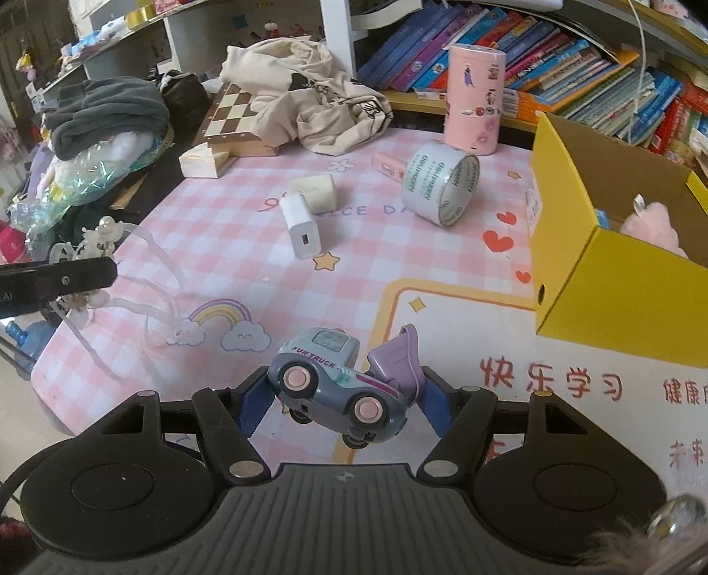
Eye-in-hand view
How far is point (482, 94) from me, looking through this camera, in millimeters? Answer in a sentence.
In this image, the depth of point (482, 94) is roughly 363 mm.
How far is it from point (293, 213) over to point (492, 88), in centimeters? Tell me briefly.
Straight-line distance, point (293, 213) to point (492, 88): 33.0 cm.
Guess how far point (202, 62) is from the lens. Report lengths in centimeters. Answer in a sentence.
From where the picture was taken, point (202, 62) is about 62.4 cm away.
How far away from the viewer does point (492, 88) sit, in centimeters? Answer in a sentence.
Seen from the camera, point (492, 88) lies at a depth of 35.5 cm.
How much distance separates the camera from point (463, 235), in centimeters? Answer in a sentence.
The camera sees point (463, 235) at a depth of 32.8 cm.
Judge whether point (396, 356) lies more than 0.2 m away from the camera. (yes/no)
no
